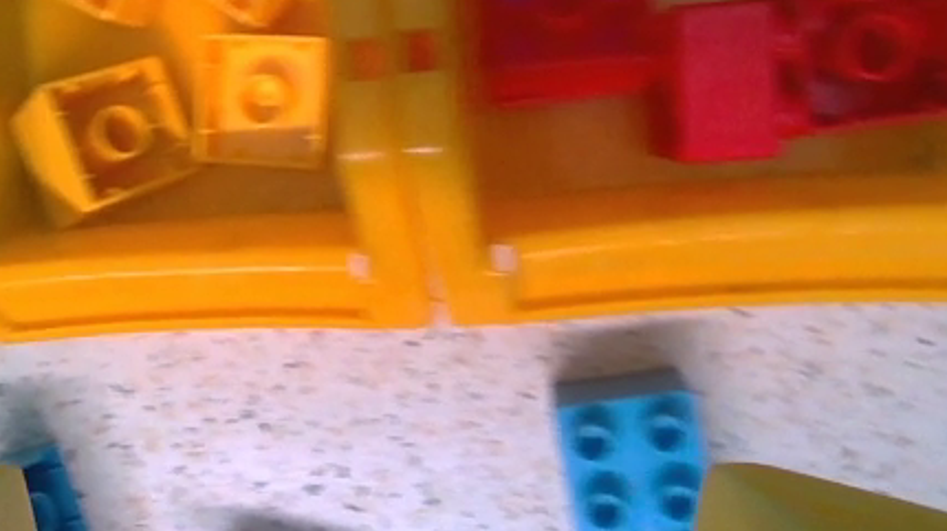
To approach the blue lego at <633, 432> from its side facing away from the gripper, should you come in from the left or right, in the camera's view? Right.
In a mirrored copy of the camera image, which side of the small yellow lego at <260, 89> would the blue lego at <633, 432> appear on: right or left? Left.
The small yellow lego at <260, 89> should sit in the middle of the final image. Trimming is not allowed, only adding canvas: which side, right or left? Left.
